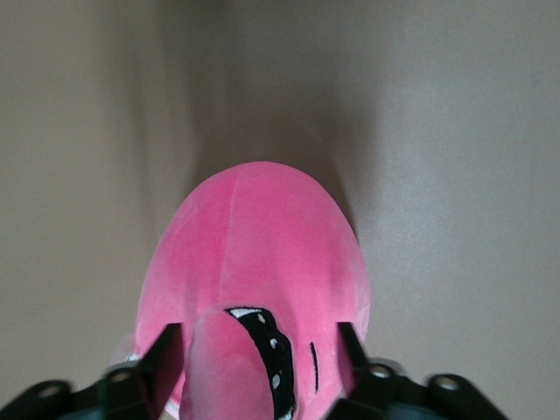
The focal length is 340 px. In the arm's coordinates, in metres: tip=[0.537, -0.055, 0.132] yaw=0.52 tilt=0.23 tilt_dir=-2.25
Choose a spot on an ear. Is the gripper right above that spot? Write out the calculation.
Ear: at (226, 387)
Spot straight below the gripper: (259, 334)
Gap right in the picture ~ 0.002 m
Gap up in the picture ~ 0.010 m, after correcting for the viewing angle (in raw pixels, the point is below the landing spot)
Picture right, in the arm's axes = (cos(yaw), sin(yaw)) = (cos(0.52), sin(0.52)) = (0.868, 0.497)
Picture up, in the arm's axes = (-sin(yaw), cos(yaw)) = (-0.497, 0.868)
Move = gap right * picture right + gap up * picture up = 0.002 * (0.868, 0.497) + 0.010 * (-0.497, 0.868) = (-0.003, 0.010) m
New position = tip + move = (0.537, -0.055) + (-0.003, 0.010) = (0.534, -0.045) m
Distance to move = sqrt((-0.003)**2 + 0.010**2) = 0.010 m
Lined up (within 0.02 m)? 0.010 < 0.02, so yes
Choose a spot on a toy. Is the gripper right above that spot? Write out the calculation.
Toy: at (257, 267)
Spot straight below the gripper: (259, 334)
Gap right in the picture ~ -0.003 m
Gap up in the picture ~ 0.032 m
Picture right, in the arm's axes = (cos(yaw), sin(yaw)) = (cos(0.52), sin(0.52)) = (0.868, 0.497)
Picture up, in the arm's axes = (-sin(yaw), cos(yaw)) = (-0.497, 0.868)
Move = gap right * picture right + gap up * picture up = -0.003 * (0.868, 0.497) + 0.032 * (-0.497, 0.868) = (-0.019, 0.026) m
New position = tip + move = (0.537, -0.055) + (-0.019, 0.026) = (0.518, -0.029) m
Distance to move = sqrt((-0.019)**2 + 0.026**2) = 0.032 m
Lined up (within 0.02 m)? 0.032 >= 0.02, so no
